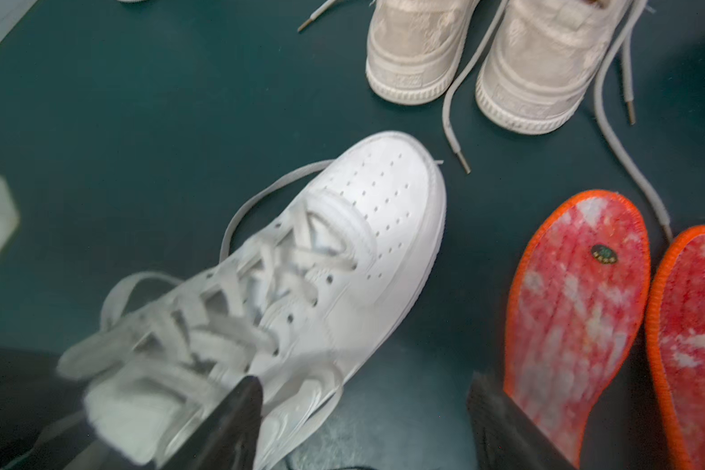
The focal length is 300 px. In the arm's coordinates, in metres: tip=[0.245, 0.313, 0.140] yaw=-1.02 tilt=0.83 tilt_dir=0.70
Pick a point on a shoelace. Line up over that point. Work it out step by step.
Shoelace: at (220, 337)
Going straight down, the gripper lands at: (390, 369)
Gap right in the image ≈ -0.065 m
Gap up in the image ≈ 0.016 m
Image right, in the arm's axes = (cos(yaw), sin(yaw)) = (cos(-1.02), sin(-1.02)) = (0.523, -0.852)
Image up, in the arm's axes = (-sin(yaw), cos(yaw)) = (0.852, 0.523)
Move = gap right · image right + gap up · image up = -0.065 · (0.523, -0.852) + 0.016 · (0.852, 0.523) = (-0.020, 0.064) m
New position = tip + move = (0.245, 0.313) + (-0.020, 0.064) = (0.225, 0.377) m
Distance to move = √((-0.020)² + 0.064²) = 0.067 m
Lined up already (within 0.02 m)? 0.067 ≥ 0.02, so no
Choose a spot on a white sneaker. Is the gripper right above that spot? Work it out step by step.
White sneaker: at (289, 314)
Going straight down, the gripper lands at: (390, 369)
Gap right in the image ≈ -0.043 m
Gap up in the image ≈ 0.028 m
Image right, in the arm's axes = (cos(yaw), sin(yaw)) = (cos(-1.02), sin(-1.02)) = (0.523, -0.852)
Image up, in the arm's axes = (-sin(yaw), cos(yaw)) = (0.852, 0.523)
Move = gap right · image right + gap up · image up = -0.043 · (0.523, -0.852) + 0.028 · (0.852, 0.523) = (0.001, 0.051) m
New position = tip + move = (0.245, 0.313) + (0.001, 0.051) = (0.246, 0.364) m
Distance to move = √(0.001² + 0.051²) = 0.051 m
Lined up (within 0.02 m)? 0.051 ≥ 0.02, so no
